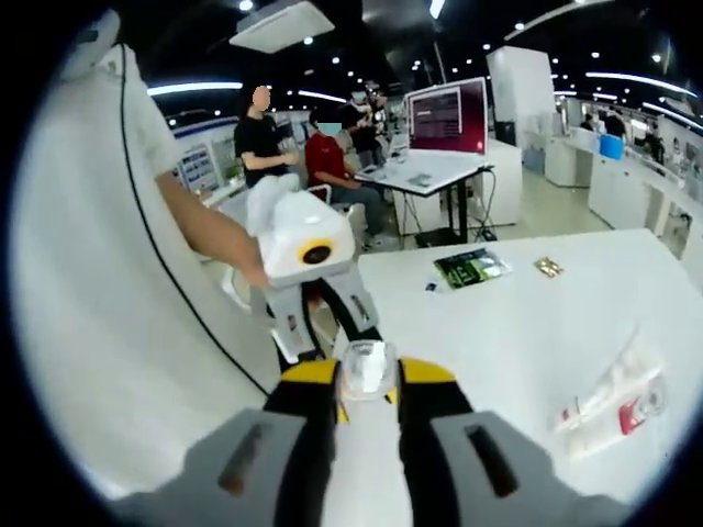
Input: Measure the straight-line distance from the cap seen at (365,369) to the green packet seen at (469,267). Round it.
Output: roughly 18 inches
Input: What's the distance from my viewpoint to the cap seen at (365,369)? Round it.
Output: roughly 4 inches
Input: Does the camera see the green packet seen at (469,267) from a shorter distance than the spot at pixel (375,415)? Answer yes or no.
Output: no
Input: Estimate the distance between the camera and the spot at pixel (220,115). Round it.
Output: roughly 134 inches
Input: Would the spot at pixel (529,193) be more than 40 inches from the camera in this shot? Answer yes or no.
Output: yes
